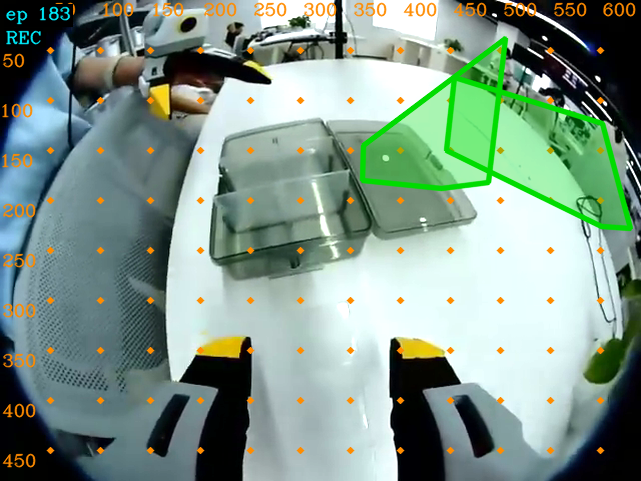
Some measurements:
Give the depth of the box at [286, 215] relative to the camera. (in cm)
19.1
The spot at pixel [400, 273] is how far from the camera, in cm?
17.1
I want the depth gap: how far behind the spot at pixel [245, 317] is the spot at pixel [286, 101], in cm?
18.4
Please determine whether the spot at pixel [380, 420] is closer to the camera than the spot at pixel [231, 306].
yep
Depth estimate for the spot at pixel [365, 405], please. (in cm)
12.1
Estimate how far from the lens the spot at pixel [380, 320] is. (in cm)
15.3
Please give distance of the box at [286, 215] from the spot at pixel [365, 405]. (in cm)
17.3
